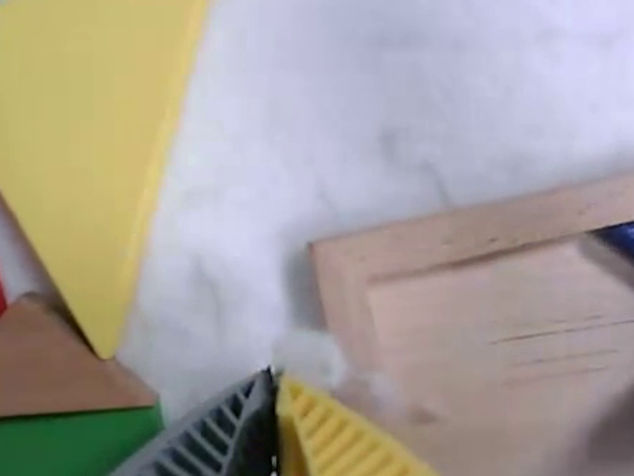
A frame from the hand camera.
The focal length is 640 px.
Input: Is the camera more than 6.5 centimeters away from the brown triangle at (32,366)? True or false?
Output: true
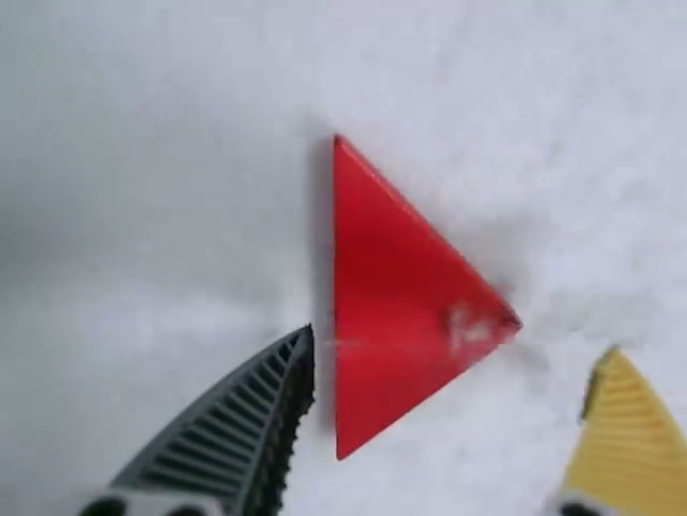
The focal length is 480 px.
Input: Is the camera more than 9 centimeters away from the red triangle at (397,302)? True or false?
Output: true
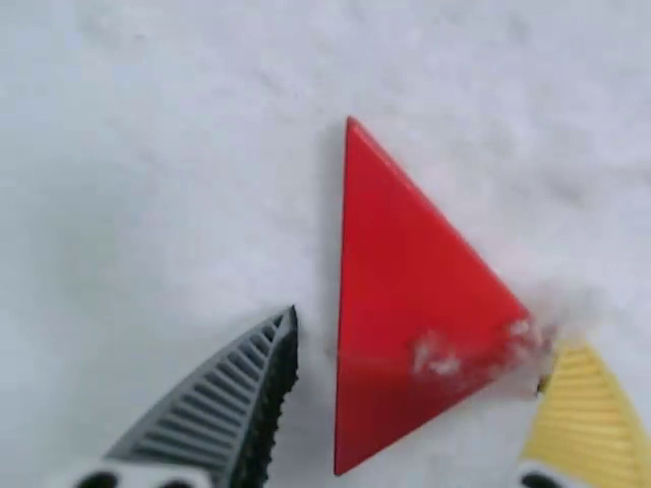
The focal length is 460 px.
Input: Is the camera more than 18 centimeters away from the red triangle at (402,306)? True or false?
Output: false
